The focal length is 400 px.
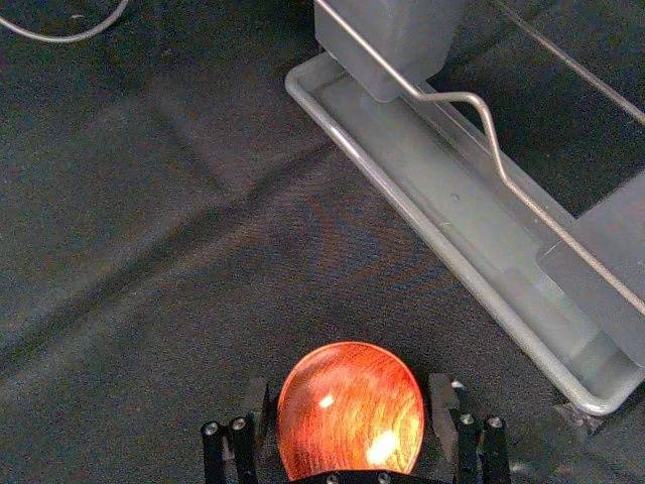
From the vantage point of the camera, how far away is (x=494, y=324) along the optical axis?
0.20 m

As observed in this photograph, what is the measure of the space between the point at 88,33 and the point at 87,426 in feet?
0.79

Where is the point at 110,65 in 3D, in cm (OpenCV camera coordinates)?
(-13.8, -11.6, 25.7)

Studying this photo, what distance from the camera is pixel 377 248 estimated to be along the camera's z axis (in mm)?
214

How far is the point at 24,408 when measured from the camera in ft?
0.60

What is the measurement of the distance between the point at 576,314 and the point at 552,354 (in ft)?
0.09

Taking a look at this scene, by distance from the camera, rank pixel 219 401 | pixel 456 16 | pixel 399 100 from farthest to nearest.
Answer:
1. pixel 399 100
2. pixel 219 401
3. pixel 456 16

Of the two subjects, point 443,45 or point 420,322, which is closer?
point 443,45

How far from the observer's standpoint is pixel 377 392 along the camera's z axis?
17.2 centimetres

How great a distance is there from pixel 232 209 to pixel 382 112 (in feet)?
0.35

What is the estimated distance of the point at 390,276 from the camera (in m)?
0.21

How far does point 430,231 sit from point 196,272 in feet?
0.41

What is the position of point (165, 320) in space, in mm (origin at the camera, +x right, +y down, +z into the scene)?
(-78, 39, 199)

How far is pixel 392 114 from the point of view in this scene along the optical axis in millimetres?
237

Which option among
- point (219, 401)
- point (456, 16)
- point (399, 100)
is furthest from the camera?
point (399, 100)

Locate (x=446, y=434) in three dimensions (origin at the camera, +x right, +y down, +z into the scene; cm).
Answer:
(4.3, 6.6, 13.6)

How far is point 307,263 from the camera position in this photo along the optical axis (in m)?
0.21

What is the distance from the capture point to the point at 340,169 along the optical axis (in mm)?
231

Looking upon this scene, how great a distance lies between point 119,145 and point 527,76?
26.4 centimetres

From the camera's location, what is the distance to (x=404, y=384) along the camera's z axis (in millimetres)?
173

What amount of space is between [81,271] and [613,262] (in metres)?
0.24

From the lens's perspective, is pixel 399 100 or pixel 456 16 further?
pixel 399 100
